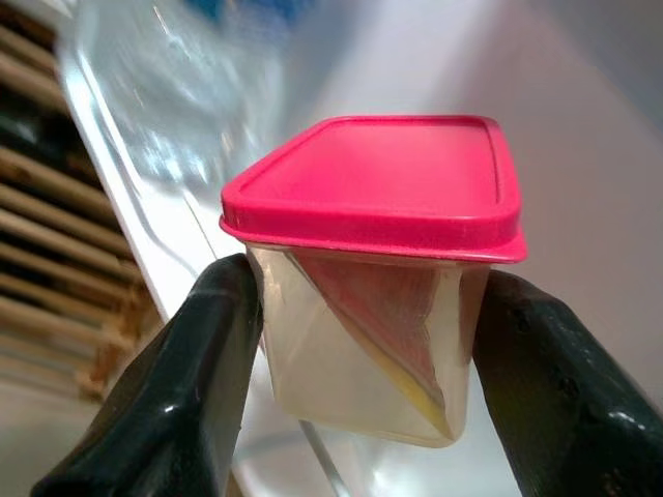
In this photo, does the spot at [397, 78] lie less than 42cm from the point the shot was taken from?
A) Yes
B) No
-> A) Yes
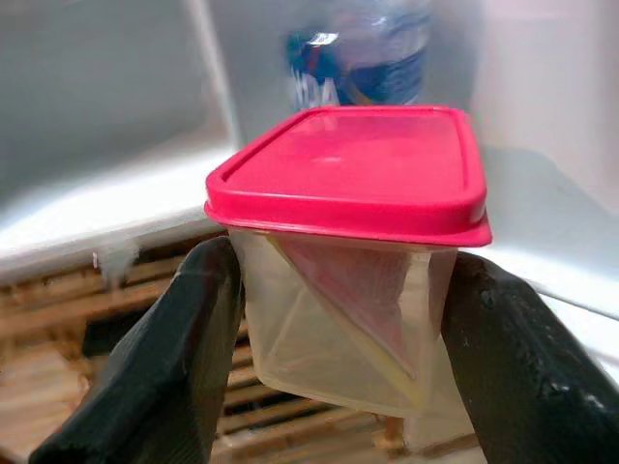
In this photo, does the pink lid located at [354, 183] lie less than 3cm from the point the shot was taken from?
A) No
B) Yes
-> A) No
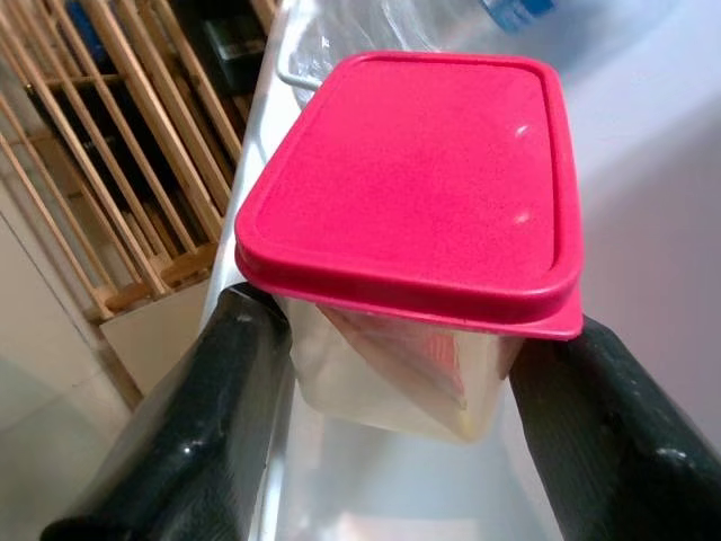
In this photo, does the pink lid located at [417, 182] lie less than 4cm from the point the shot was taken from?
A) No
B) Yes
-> A) No
